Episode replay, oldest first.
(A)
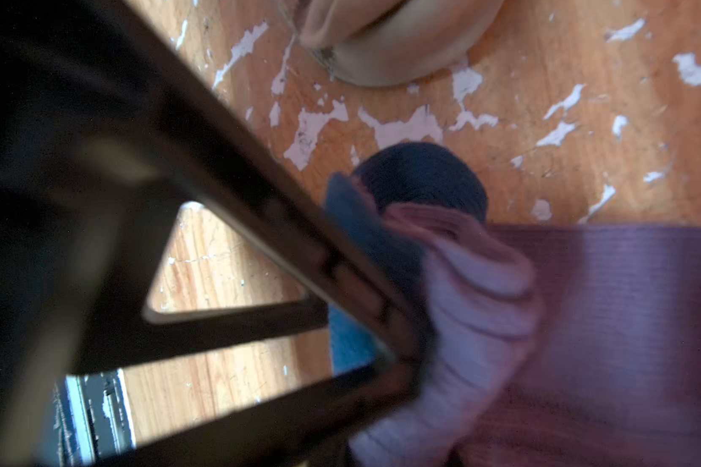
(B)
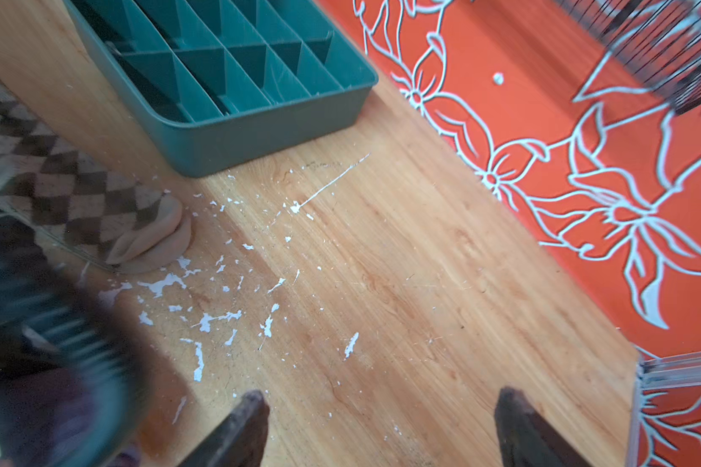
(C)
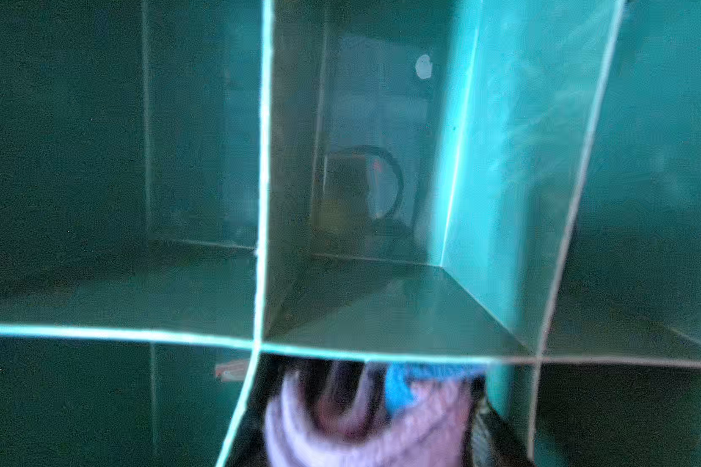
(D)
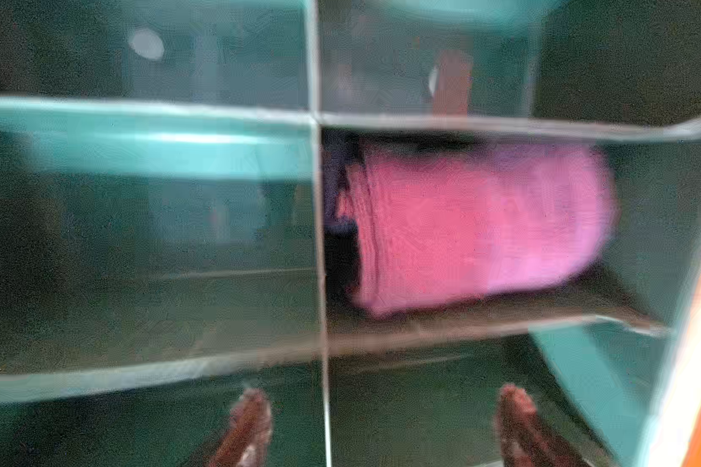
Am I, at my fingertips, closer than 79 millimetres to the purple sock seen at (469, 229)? Yes
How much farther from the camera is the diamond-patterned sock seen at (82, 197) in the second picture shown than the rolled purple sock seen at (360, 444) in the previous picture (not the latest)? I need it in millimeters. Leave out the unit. 211
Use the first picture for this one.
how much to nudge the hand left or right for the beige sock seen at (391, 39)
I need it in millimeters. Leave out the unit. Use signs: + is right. +4
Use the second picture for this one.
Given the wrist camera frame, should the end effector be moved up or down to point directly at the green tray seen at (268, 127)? up
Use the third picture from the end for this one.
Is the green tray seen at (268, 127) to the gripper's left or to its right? left
